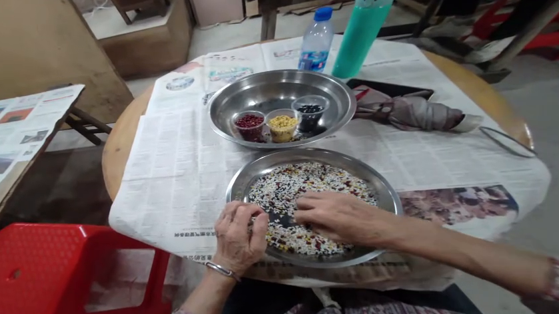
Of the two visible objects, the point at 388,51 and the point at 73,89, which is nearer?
the point at 388,51

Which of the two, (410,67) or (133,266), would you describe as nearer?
(410,67)

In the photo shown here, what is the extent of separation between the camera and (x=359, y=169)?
40.8cm

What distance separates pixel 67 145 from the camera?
1.14 m

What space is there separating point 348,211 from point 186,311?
0.27 meters

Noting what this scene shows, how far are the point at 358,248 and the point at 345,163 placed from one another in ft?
0.57

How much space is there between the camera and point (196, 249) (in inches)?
12.50

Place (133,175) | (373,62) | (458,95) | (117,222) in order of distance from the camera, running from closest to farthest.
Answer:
(117,222)
(133,175)
(458,95)
(373,62)

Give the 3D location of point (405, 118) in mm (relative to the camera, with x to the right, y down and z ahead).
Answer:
(217, -90, 485)

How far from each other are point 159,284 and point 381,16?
3.519ft

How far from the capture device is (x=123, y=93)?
1144mm

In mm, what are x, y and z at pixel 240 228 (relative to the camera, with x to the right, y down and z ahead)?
(-50, 122, 266)

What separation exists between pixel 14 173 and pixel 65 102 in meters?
0.44

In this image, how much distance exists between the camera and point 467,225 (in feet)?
1.29

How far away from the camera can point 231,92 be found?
462 mm

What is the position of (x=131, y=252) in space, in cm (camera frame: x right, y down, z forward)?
(-63.2, 56.2, 76.1)

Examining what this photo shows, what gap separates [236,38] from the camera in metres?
2.09

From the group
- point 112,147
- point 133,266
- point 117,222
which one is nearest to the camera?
point 117,222

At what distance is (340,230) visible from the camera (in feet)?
0.93

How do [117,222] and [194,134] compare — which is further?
[194,134]

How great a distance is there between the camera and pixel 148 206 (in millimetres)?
359

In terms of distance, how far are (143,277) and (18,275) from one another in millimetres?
478

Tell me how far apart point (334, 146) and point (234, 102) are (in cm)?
24.6
